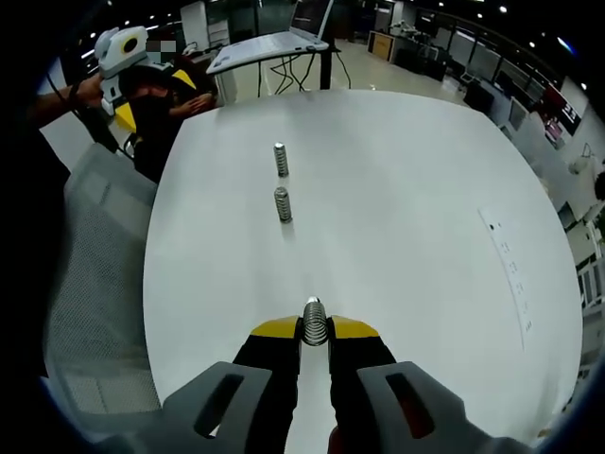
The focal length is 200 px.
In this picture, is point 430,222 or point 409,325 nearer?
point 409,325

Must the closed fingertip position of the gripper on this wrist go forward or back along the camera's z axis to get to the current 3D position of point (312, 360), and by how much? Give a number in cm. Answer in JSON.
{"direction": "forward", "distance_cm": 5.3}

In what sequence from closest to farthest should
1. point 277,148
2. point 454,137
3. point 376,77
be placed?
point 277,148 < point 454,137 < point 376,77

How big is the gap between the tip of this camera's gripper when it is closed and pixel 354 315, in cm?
9.3

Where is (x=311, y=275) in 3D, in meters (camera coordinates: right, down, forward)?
(0.002, 0.050, 0.223)

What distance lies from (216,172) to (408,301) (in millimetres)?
341

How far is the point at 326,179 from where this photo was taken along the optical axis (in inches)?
11.42

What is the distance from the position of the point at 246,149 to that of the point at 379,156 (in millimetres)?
236

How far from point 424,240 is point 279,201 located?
198mm

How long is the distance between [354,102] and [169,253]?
506mm

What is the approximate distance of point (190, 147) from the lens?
343 millimetres

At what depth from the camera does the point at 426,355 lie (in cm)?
17.3

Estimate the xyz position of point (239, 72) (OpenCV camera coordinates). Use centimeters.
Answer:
(-110.2, -248.6, 225.6)

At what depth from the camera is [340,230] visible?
9.86 inches

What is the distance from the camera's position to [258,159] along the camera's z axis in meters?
0.312

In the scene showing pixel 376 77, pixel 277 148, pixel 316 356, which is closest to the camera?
pixel 316 356

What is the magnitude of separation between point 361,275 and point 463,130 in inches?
22.44

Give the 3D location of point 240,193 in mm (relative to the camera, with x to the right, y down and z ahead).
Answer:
(-102, -56, 279)

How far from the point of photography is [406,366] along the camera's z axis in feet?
0.180

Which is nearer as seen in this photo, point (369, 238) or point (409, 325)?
point (409, 325)

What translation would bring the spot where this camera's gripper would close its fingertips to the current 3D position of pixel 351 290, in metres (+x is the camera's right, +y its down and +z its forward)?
(0.042, 0.005, 0.089)

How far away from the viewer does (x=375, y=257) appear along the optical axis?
233 millimetres

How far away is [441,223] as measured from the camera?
25.6 centimetres

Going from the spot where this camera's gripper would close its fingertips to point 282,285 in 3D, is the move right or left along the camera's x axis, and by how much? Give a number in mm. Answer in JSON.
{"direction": "left", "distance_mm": 35}

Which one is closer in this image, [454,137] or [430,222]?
[430,222]

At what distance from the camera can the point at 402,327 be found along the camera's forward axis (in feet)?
0.630

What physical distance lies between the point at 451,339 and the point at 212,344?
0.950 feet
